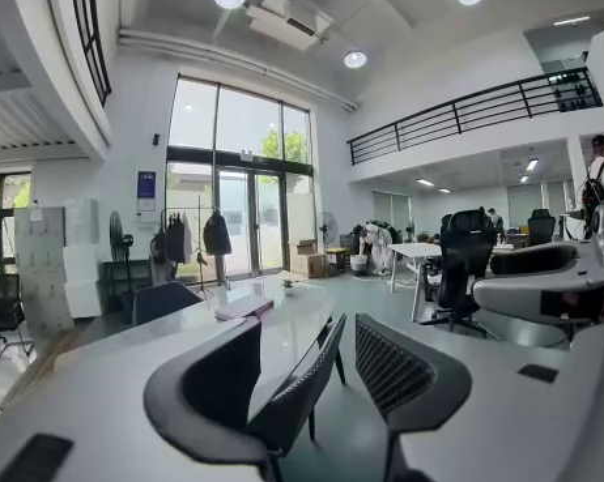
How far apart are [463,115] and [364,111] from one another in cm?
295.2

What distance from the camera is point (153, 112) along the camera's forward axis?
2.763 metres

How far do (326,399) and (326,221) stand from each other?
4303mm

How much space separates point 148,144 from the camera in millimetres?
2791

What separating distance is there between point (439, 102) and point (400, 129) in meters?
1.189

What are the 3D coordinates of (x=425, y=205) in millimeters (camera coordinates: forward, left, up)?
(6986, -4924, 1342)

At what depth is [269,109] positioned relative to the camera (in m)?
4.469

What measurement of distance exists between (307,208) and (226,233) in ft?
8.038

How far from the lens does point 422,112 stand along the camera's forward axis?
370.9 centimetres

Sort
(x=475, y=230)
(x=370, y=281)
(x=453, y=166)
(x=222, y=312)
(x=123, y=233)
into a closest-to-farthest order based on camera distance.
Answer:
(x=222, y=312), (x=475, y=230), (x=123, y=233), (x=370, y=281), (x=453, y=166)

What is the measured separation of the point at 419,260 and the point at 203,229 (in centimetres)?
362.1

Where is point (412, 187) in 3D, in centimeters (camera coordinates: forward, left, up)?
(702.1, -440.0, 208.2)

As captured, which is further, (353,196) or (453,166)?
(353,196)

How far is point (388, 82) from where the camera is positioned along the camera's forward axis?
13.919ft

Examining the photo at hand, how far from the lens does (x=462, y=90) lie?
9.429 feet

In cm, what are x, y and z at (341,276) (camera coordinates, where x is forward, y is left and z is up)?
(437.0, -89.0, -80.2)

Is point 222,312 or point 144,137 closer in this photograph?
point 222,312

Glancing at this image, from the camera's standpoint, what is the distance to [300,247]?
4546 millimetres

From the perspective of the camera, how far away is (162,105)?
2843 millimetres

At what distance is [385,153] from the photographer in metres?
4.806

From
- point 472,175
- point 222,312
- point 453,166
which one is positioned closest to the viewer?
point 222,312

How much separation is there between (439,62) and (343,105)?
2996mm

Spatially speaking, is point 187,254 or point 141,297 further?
point 187,254
